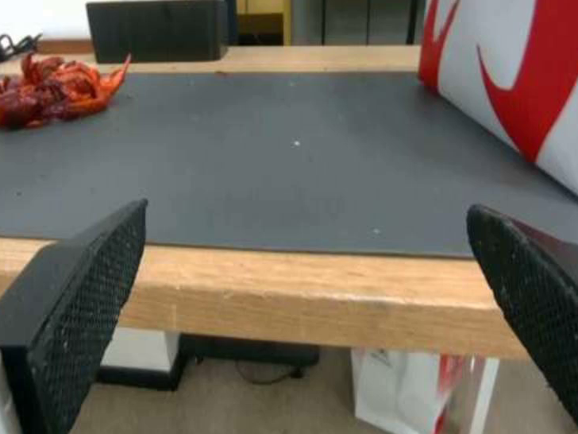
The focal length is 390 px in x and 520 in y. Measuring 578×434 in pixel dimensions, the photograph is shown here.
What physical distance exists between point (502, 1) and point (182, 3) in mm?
508

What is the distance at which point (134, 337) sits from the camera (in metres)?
1.096

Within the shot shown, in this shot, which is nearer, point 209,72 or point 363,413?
point 209,72

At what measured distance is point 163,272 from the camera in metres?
0.194

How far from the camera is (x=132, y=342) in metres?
1.102

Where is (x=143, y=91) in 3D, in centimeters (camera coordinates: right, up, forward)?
(-19.1, 12.3, 49.1)

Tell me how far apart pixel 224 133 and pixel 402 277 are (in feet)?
0.715

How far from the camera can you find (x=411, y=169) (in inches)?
11.21

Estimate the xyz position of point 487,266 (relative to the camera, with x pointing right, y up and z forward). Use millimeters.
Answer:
(57, -11, 113)

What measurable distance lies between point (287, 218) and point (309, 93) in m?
0.261

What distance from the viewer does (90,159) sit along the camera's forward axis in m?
0.308

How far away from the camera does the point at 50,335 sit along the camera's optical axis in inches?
2.76

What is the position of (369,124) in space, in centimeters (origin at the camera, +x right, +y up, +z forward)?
(7.7, 6.7, 37.2)

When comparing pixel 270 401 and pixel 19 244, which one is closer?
pixel 19 244

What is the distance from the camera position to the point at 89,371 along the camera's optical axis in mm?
85

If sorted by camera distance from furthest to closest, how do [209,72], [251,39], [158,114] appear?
[251,39] > [209,72] > [158,114]

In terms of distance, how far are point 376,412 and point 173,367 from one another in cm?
58.6

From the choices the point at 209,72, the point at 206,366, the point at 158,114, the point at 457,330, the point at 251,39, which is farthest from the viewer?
the point at 251,39

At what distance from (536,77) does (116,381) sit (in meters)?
1.196

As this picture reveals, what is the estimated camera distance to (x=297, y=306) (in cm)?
18.2

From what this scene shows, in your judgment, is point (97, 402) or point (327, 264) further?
point (97, 402)

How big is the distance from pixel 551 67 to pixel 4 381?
1.003 feet

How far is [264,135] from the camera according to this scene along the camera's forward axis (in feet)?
1.136
